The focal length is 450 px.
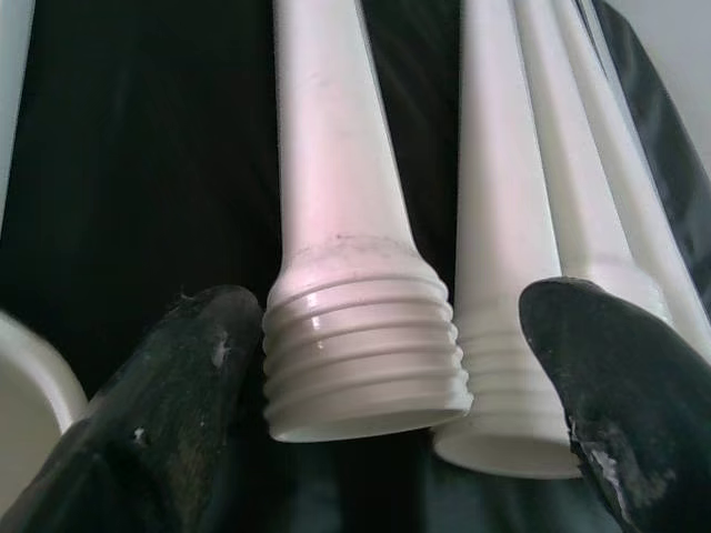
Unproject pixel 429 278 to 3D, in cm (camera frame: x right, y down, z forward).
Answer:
(1.8, 0.5, 11.0)

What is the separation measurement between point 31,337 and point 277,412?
0.04m

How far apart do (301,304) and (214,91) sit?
93 mm

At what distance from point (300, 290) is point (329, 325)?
0.02m

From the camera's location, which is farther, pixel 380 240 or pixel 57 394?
pixel 380 240

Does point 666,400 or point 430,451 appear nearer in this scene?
point 666,400

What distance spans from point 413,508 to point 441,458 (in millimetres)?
16

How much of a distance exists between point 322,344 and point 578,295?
52 mm

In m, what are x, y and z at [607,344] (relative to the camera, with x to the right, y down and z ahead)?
(0.041, 0.014, 0.073)

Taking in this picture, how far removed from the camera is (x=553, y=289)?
9.3 cm

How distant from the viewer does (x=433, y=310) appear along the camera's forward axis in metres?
0.10

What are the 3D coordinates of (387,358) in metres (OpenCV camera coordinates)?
(0.006, 0.021, 0.093)

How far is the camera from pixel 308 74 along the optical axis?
0.469ft

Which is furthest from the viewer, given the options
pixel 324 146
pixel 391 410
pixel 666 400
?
pixel 324 146

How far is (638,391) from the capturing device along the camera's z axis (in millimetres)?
65

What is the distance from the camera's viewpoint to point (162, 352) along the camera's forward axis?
0.07 m

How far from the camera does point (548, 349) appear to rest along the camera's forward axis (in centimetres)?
8.8

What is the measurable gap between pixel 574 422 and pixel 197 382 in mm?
63

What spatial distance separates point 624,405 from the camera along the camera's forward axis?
0.07m

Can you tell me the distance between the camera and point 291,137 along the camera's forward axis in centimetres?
13.7

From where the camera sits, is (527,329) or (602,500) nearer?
(602,500)

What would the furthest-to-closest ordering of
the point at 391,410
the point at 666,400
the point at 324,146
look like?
the point at 324,146, the point at 391,410, the point at 666,400

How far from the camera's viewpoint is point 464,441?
0.12 m
